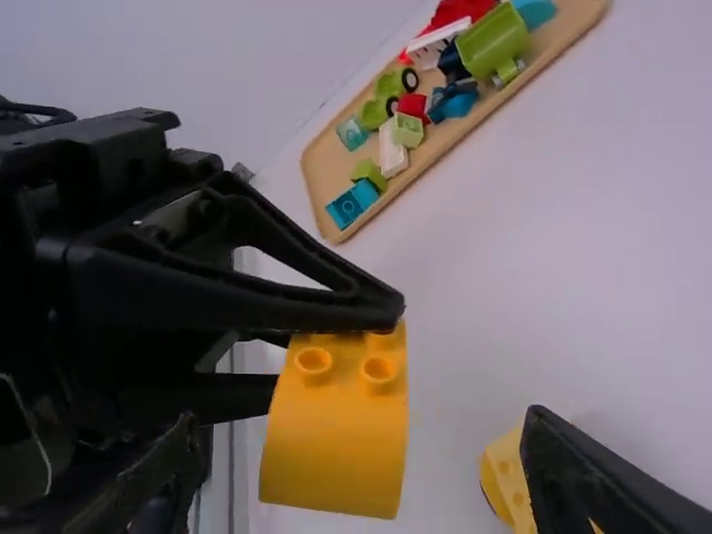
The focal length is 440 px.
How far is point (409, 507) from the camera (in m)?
0.292
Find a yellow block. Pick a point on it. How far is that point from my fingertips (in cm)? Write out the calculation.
Where the fingertips would meet: at (360, 432), depth ≈ 9.5 cm
Yellow block: at (337, 423), depth ≈ 9.5 cm
Ahead = object depth − fingertip depth = 9.5 − 9.5 = 0.0 cm
Right of the fingertips ≈ -0.5 cm
Down from the fingertips ≈ -0.2 cm
Straight-line distance = √(ahead² + right² + down²) = √(0.0² + (-0.5)² + (-0.2)²) = 0.5 cm
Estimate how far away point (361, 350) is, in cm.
11.0
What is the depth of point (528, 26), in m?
0.469
